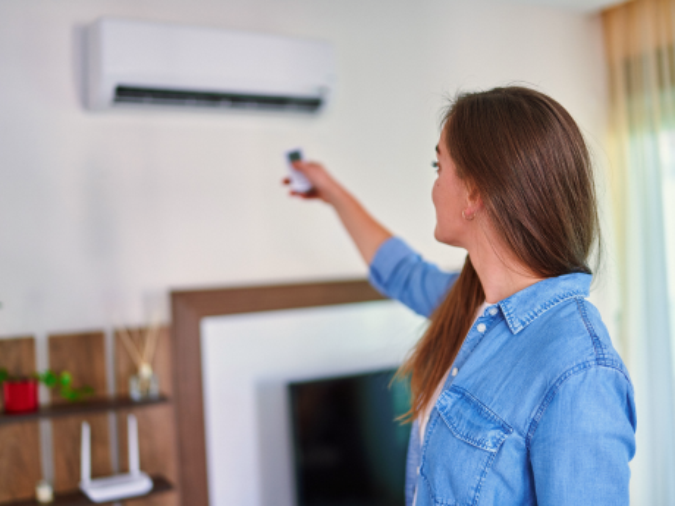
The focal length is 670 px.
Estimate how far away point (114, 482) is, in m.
1.964
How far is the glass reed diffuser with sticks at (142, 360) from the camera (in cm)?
210.2
